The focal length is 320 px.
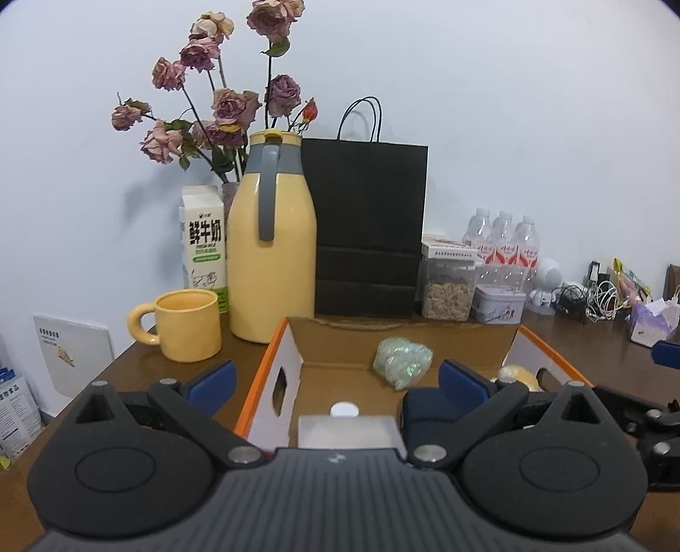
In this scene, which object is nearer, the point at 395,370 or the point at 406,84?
the point at 395,370

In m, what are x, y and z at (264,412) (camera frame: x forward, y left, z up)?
(0.238, 0.059, -0.105)

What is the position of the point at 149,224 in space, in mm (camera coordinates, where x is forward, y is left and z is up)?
(674, 463, 147)

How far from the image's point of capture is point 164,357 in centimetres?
39.4

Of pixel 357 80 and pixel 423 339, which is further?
pixel 357 80

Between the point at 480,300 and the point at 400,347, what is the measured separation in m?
0.324

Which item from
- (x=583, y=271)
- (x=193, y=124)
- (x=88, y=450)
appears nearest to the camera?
(x=88, y=450)

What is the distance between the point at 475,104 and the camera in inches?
23.34

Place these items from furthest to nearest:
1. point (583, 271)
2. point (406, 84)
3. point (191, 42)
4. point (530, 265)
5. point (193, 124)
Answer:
point (583, 271) > point (530, 265) > point (406, 84) > point (193, 124) > point (191, 42)

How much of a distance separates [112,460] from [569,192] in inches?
36.37

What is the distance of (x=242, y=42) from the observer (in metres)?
0.553

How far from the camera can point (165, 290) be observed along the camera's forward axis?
2.363 ft

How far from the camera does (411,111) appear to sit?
0.605 metres

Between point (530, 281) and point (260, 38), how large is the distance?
860mm

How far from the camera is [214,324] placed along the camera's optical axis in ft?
1.357

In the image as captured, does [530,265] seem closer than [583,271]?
Yes

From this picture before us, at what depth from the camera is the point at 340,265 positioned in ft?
1.914

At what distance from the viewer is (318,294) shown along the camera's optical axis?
59.7 centimetres

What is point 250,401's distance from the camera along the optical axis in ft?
0.729

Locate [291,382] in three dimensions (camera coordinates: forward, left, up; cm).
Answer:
(34.1, 5.2, -11.0)

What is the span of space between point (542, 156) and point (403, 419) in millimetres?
713

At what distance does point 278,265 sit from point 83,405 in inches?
14.82

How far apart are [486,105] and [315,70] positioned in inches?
15.62
